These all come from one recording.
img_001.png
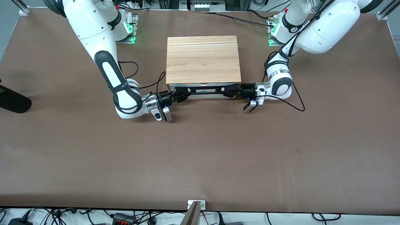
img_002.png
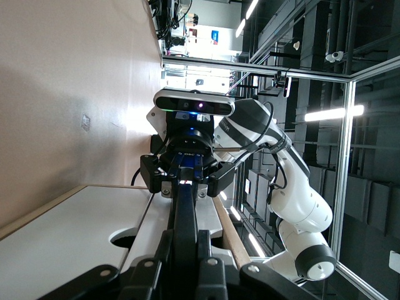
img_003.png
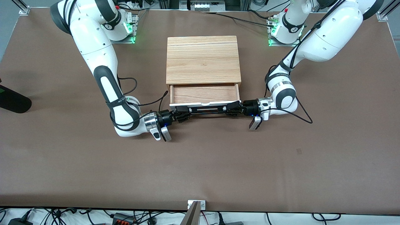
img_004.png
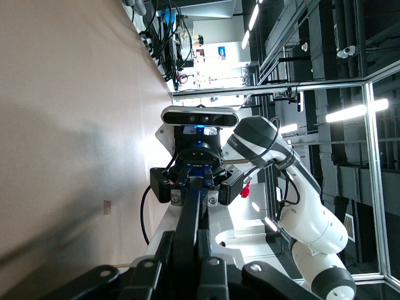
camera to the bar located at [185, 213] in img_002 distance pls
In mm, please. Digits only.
168
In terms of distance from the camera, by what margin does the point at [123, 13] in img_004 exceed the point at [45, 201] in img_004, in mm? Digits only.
343
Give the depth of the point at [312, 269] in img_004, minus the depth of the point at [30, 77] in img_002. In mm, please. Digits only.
346
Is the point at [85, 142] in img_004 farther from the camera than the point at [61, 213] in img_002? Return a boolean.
True
